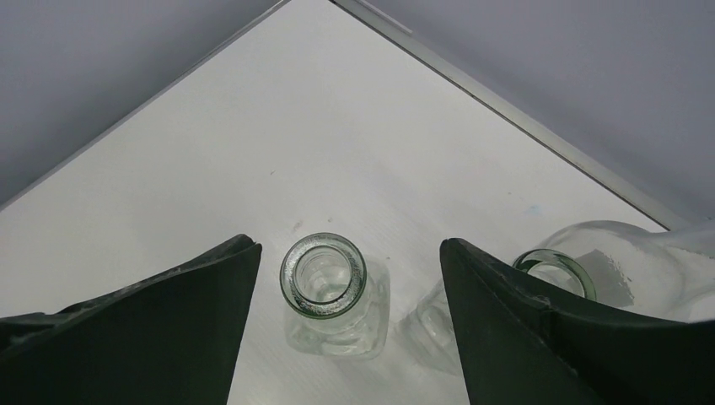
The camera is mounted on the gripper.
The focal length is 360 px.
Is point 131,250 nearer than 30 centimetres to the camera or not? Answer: no
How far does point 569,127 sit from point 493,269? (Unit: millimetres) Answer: About 407 millimetres, straight-line.
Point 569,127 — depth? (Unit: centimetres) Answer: Around 43.3 centimetres.
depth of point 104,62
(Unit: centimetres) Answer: Looks like 44.4 centimetres.
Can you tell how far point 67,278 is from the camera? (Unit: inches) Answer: Somewhere near 15.0 inches.
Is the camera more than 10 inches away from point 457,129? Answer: yes
